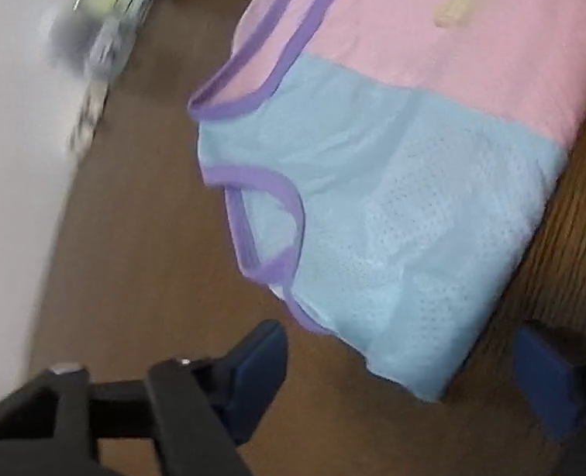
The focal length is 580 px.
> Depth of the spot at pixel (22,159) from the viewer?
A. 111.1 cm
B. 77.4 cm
B
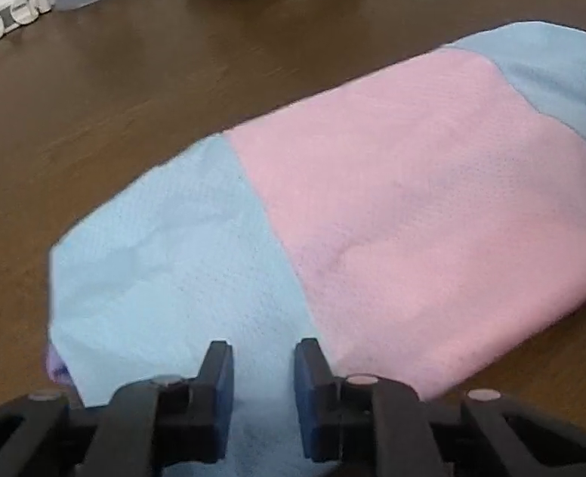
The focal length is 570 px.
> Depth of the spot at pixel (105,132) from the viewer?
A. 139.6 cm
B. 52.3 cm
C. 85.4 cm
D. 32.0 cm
D
